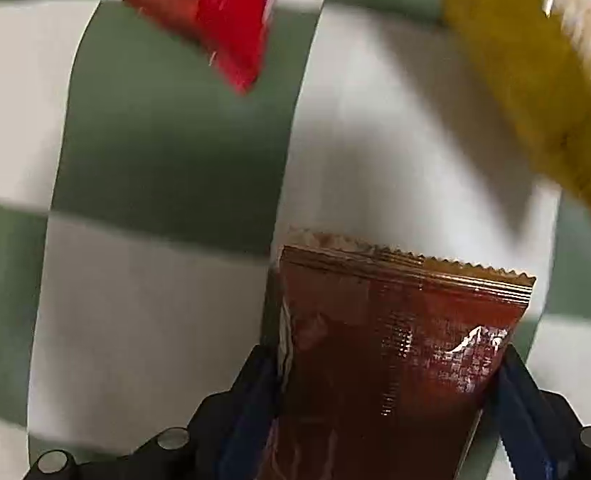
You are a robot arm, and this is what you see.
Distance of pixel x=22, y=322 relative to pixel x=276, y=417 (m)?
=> about 0.086 metres
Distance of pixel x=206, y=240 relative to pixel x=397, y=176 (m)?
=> about 0.052 metres
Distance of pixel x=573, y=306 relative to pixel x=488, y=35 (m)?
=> about 0.075 metres
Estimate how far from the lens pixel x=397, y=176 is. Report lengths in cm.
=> about 10.6 centimetres
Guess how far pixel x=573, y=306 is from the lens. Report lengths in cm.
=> about 10.0 centimetres
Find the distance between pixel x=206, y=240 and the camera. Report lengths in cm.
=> about 11.4 centimetres
